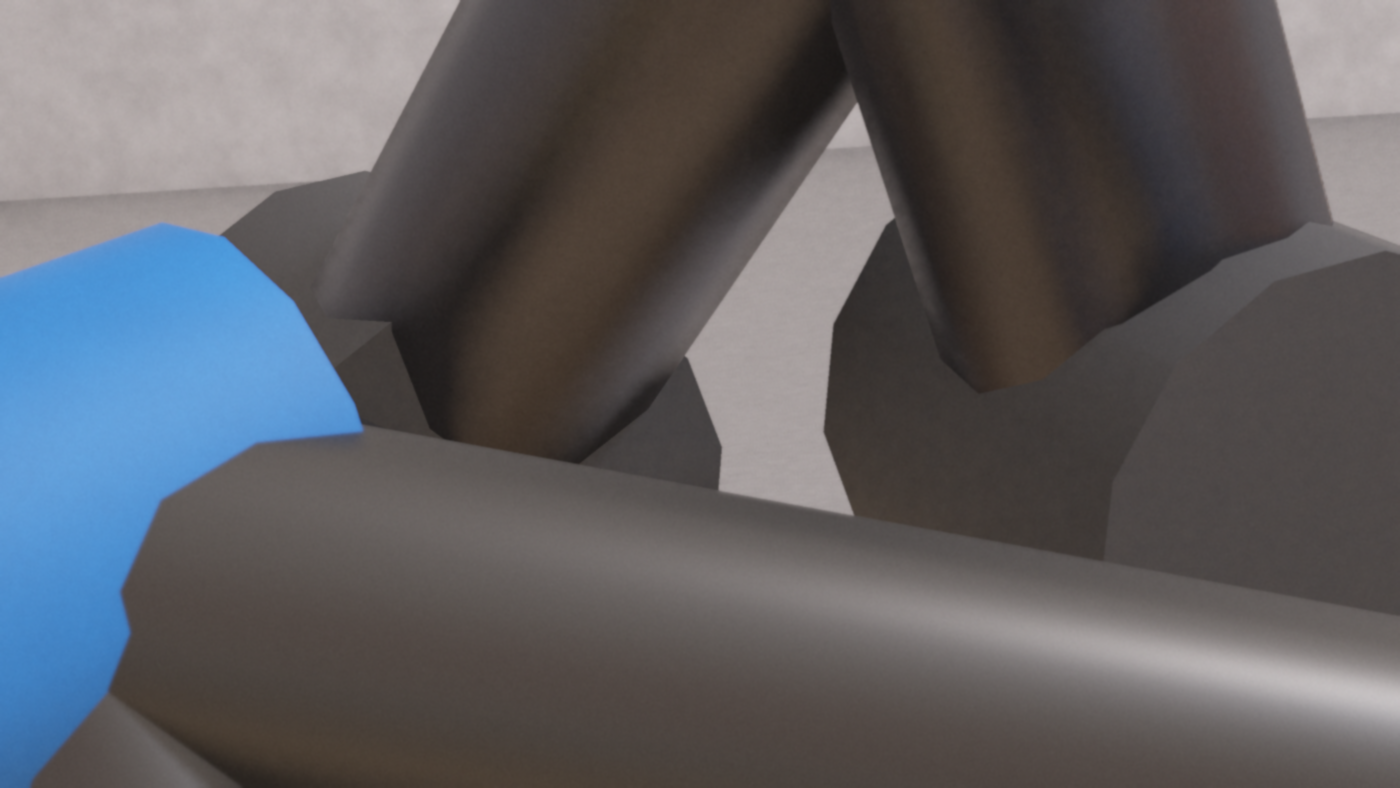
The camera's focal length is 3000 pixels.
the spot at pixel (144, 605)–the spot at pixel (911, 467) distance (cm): 22.5
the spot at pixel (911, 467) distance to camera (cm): 55.6
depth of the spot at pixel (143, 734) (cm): 35.9
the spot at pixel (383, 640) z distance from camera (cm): 35.6
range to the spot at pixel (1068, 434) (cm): 50.6
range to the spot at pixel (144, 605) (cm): 35.7
